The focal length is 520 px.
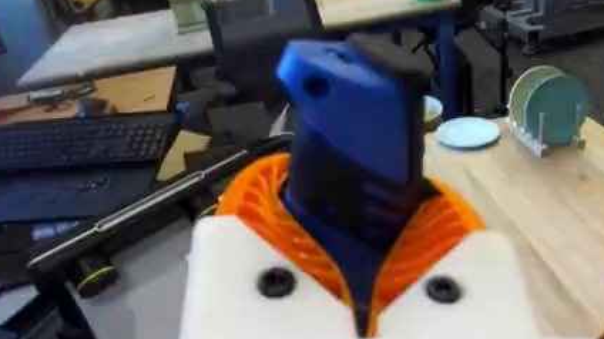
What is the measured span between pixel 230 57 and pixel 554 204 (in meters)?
1.681

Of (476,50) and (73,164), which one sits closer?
(73,164)

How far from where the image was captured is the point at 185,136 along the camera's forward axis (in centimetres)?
130.2

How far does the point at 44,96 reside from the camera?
192.3cm

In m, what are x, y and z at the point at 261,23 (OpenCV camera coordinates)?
(-0.169, -0.620, 2.207)

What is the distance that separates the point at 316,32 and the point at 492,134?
1.446 metres

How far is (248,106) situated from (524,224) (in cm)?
81.5

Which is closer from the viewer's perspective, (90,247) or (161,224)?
(90,247)

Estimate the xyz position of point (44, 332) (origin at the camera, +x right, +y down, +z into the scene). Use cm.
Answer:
(-16.4, 10.5, 35.9)

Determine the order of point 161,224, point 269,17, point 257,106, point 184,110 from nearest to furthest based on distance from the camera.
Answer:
1. point 161,224
2. point 257,106
3. point 184,110
4. point 269,17

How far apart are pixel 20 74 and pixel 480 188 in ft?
9.071

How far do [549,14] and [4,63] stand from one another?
367.2 cm

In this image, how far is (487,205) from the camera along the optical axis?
2.433 ft

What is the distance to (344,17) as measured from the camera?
2305mm

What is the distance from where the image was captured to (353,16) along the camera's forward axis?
2.284 m

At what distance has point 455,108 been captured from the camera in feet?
8.628

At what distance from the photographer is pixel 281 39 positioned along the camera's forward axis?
7.351 ft

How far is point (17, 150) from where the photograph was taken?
1.114 meters

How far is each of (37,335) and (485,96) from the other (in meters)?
3.038

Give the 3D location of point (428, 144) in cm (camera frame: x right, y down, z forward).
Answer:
(23.0, -4.5, 93.1)

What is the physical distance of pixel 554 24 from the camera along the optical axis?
3.783 metres

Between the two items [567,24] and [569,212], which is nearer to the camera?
[569,212]

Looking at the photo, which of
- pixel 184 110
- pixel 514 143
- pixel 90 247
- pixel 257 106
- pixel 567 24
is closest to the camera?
pixel 90 247
